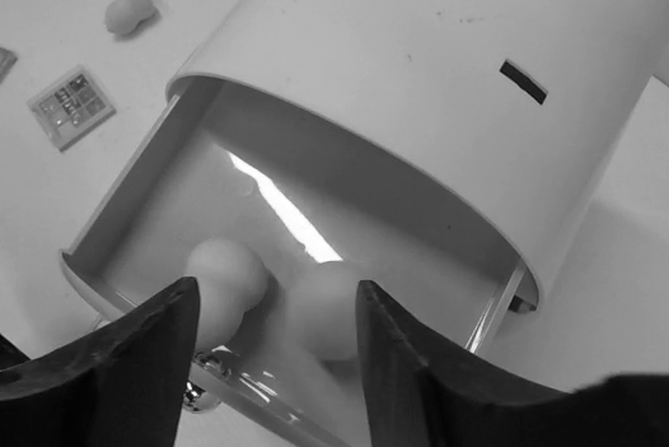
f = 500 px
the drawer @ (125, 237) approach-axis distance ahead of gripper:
8.3 centimetres.
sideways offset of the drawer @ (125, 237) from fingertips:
Left by 8.4 centimetres.
